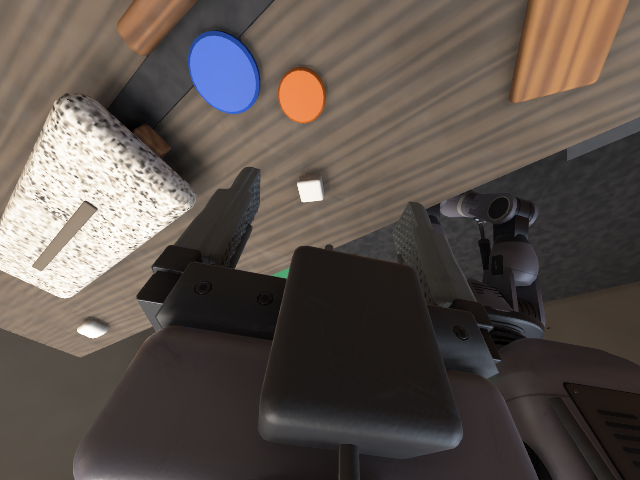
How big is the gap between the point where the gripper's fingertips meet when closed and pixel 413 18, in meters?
0.27

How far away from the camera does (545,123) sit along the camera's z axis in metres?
0.33

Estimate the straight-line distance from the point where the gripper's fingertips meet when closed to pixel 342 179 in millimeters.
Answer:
261

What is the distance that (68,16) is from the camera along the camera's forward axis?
0.29 meters

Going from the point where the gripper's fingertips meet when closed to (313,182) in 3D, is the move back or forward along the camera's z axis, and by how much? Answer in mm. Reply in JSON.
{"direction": "forward", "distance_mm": 224}

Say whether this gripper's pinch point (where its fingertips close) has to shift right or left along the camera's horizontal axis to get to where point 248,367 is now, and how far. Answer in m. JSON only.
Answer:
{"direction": "left", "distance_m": 0.024}

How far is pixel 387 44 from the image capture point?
11.20 inches

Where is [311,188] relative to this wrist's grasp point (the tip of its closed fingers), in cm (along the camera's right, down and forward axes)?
(-2.2, -6.1, 23.1)

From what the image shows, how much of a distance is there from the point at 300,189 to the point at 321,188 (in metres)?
0.04

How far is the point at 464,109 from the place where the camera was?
0.32 m

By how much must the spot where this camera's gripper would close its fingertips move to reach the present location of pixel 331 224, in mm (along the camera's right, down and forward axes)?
(15, -6, 311)

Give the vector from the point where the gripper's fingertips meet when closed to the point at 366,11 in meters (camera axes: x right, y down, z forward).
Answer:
(0.045, -0.236, 0.111)

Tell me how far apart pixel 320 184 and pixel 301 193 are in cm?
3.6

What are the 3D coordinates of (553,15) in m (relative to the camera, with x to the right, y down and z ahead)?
(0.245, -0.236, 0.247)

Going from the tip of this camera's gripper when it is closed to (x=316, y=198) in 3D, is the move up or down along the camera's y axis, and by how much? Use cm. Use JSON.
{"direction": "up", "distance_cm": 4.6}

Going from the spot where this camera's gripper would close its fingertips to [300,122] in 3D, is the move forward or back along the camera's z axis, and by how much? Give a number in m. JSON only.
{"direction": "forward", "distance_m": 0.185}

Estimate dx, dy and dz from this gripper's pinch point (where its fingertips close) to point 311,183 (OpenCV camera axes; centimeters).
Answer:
(-2.2, -6.7, 22.5)

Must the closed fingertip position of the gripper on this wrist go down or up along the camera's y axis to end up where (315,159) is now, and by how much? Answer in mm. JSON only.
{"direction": "up", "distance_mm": 107}

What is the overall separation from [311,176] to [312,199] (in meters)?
0.04

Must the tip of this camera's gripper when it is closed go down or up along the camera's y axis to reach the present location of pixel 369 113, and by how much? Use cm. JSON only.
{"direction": "up", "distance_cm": 15.6}
